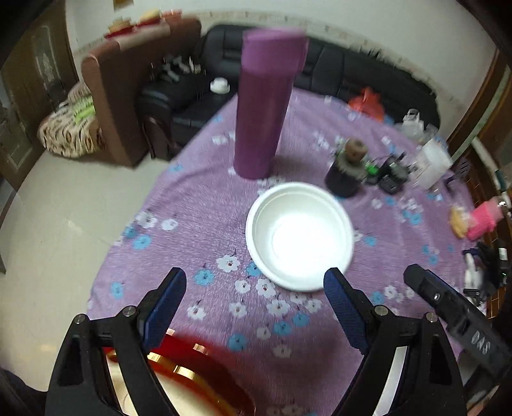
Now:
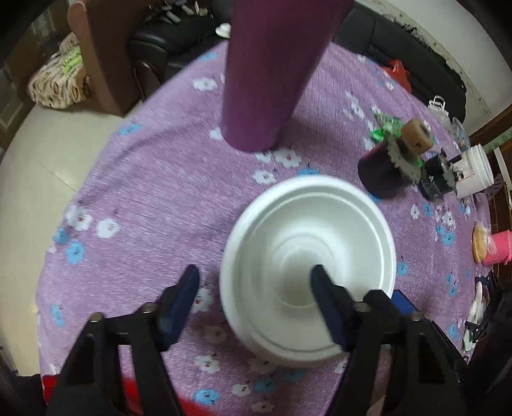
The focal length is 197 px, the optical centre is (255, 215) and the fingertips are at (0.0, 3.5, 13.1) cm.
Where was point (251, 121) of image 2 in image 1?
[252, 160]
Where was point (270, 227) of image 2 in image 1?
[269, 213]
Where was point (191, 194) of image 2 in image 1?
[222, 203]
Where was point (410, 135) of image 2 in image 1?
[349, 149]
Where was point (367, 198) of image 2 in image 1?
[326, 193]
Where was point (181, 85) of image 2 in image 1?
[204, 140]
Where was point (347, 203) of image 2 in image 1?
[312, 197]
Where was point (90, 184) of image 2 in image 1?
[156, 199]
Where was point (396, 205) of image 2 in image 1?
[358, 200]
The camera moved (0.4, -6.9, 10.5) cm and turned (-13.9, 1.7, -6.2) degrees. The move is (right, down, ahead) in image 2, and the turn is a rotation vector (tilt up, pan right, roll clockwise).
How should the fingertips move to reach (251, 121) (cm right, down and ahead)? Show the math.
In image 1: (252, 160)
Lens distortion: too large to triangulate
Depth ≈ 14.4 cm
Right of the camera ≈ -0.3 cm
Down from the camera ≈ -7.5 cm
From the fingertips = (right, down, depth) - fingertips = (-0.3, -7.5, 14.4) - (0.0, 3.5, 13.1) = (-0.3, -11.0, 1.3) cm
Between the fingers? no
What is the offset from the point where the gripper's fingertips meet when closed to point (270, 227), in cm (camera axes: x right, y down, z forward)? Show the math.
In image 1: (269, 213)
Lens distortion: small
Corrected for the turn = (269, 213) rotated by (13.9, -1.7, 6.2) degrees = (266, 166)
Disparity in y = 166 - 227 = -61 px
Pixels from centre = 166 - 215 = -49 px
Depth = (focal length * move down - pixels from centre * move ahead) / disparity = (197 * (-6.9) - (-49) * 10.5) / (-61) = (-1359.3 - (-514.5)) / (-61) = -844.8 / (-61) = 13.8 cm
Right of the camera = (x - centre x) * depth / focal length = (270 - 255) * 13.8 / 197 = 1.1 cm
Down from the camera = (y - centre y) * depth / focal length = (227 - 215) * 13.8 / 197 = 0.8 cm
From the fingertips = (right, down, depth) - fingertips = (1.1, 0.8, 13.8) - (0.0, 3.5, 13.1) = (1.1, -2.7, 0.7) cm
Between the fingers? no
